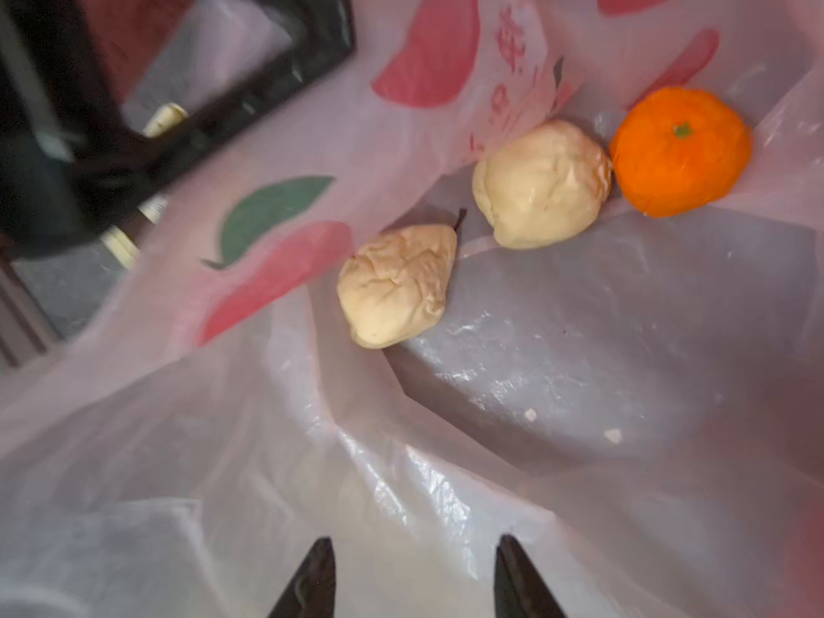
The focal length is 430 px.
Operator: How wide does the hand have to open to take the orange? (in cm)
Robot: ~6.6 cm
